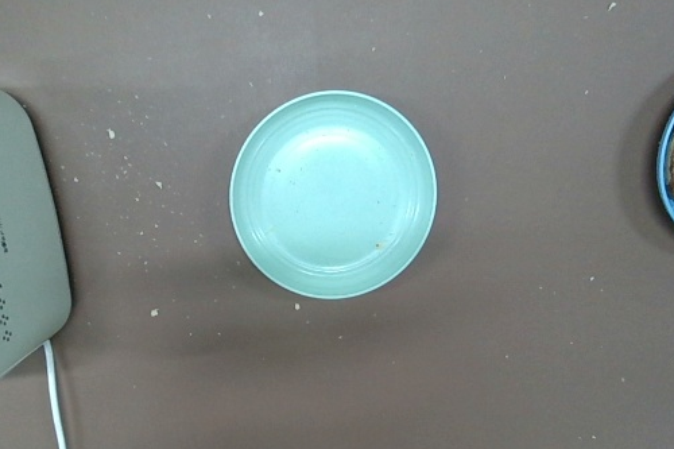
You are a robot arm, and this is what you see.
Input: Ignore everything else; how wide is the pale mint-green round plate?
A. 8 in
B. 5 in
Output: A. 8 in
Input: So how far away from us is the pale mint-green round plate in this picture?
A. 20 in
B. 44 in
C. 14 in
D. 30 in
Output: A. 20 in
